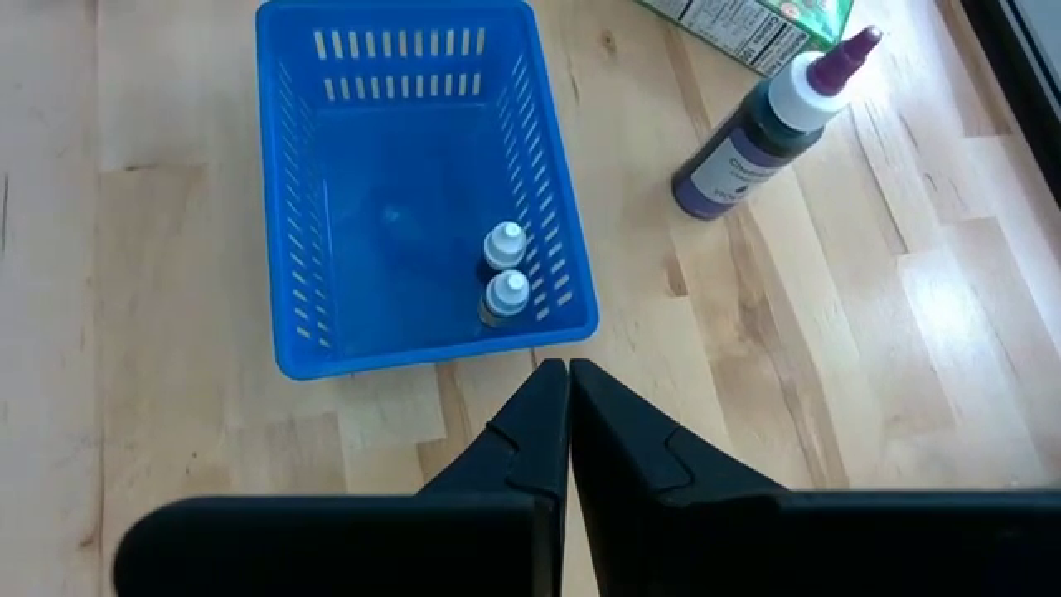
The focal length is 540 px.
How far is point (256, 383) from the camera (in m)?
0.225
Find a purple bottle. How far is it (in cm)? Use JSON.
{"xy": [786, 110], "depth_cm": 20.8}
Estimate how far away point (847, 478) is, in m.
0.263
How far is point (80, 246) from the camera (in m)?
0.226
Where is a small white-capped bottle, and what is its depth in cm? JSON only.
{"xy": [506, 297], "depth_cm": 21.0}
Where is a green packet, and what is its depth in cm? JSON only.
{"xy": [760, 30], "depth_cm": 29.9}
